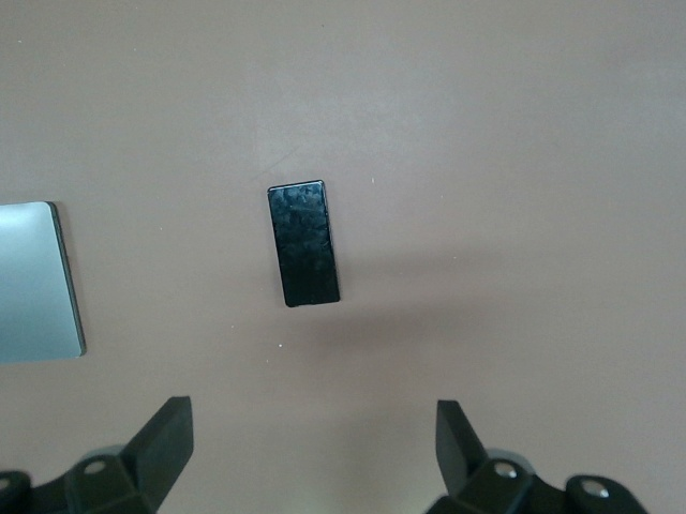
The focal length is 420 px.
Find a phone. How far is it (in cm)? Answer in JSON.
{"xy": [298, 209], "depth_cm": 52.8}
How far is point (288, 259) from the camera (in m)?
0.539
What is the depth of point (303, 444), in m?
0.584
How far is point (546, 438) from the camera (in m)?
0.575
